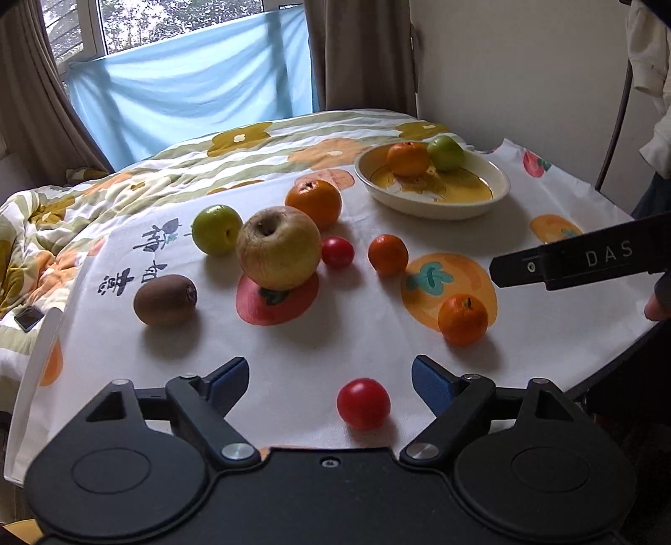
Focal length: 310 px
Estimate the distance from the camera to point column 142, row 155. I need it in cm. Use a full sentence. In camera coordinates, point column 142, row 155 has a depth of 137 cm.
Based on this photo, what's the distance between point column 520, row 370 and point column 335, row 85, in cm? Use a full sentence. The vector from point column 520, row 370 to point column 335, row 85 has a length of 155 cm.
In this picture, how far from the camera is point column 404, row 108, in cm? Use a full sentence. The range from the camera to point column 404, row 108 is 142 cm.
